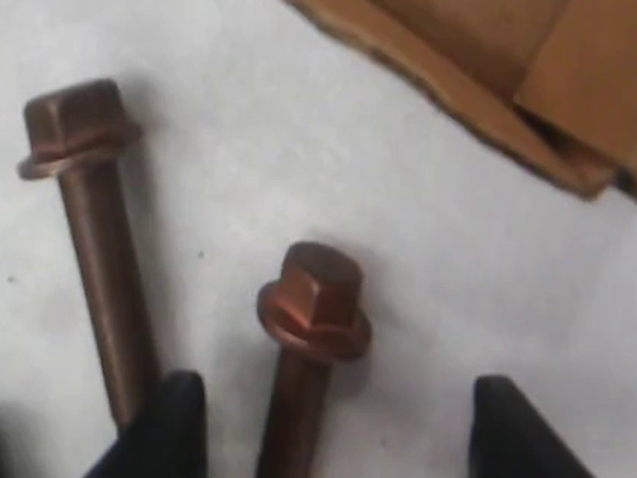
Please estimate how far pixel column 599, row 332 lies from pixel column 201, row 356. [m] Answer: 0.069m
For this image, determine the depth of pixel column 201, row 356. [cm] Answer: 13.7cm
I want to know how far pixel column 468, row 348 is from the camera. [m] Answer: 0.129m
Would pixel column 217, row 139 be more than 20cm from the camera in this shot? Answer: no
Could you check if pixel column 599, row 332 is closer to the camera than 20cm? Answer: yes
